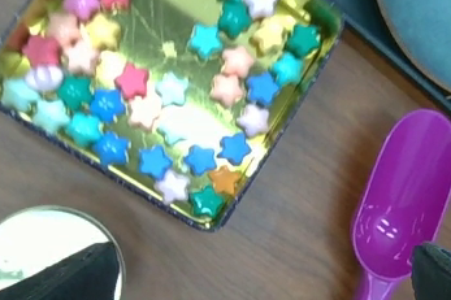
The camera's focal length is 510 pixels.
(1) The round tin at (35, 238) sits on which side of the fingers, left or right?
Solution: Left.
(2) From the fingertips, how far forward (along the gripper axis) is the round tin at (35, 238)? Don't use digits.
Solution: Eight centimetres.
